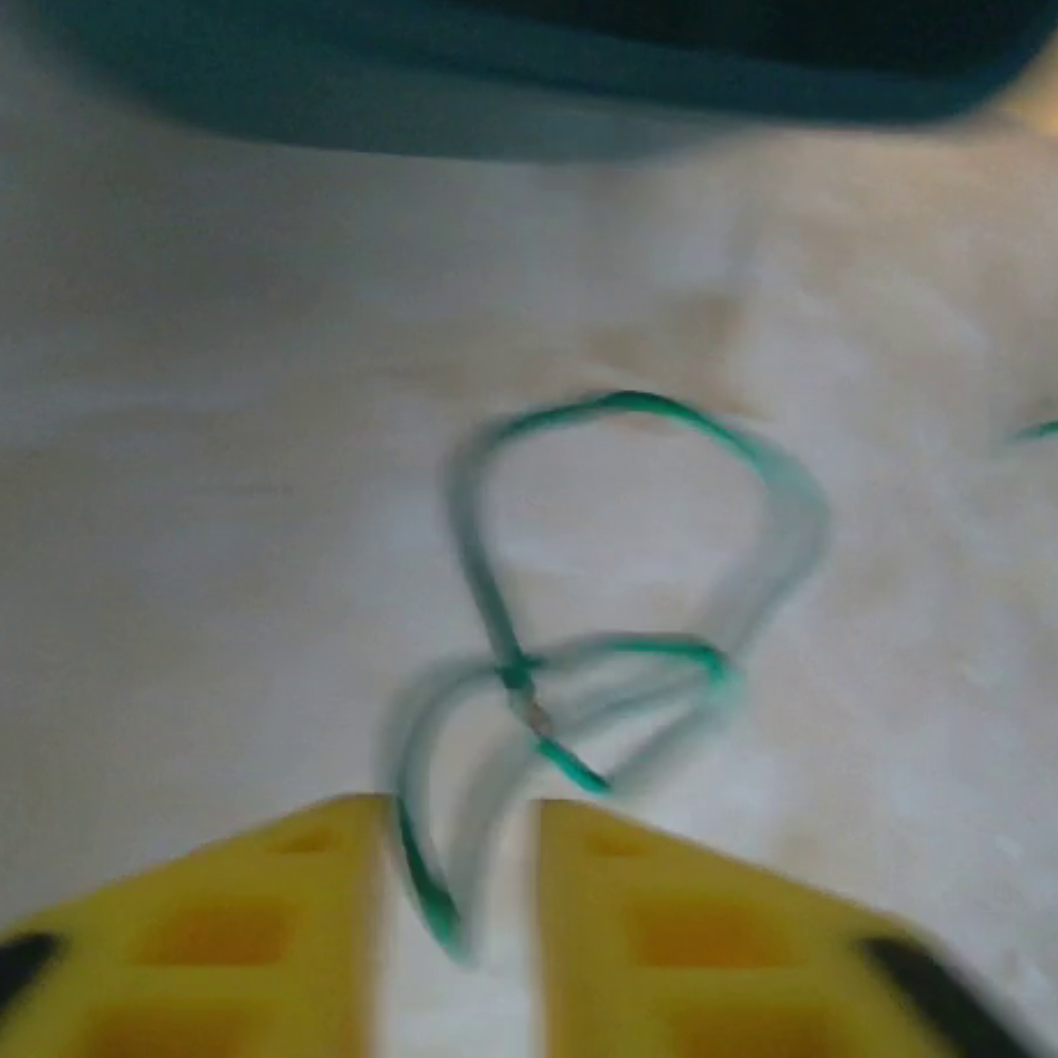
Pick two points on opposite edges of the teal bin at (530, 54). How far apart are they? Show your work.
True size ≈ 12.8 cm
Opposite edges: (75, 55), (1033, 55)
Size in the image = 1033 - 75 = 958 px
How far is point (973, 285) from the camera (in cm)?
22.3
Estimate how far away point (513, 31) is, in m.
0.080
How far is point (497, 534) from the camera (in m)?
0.159
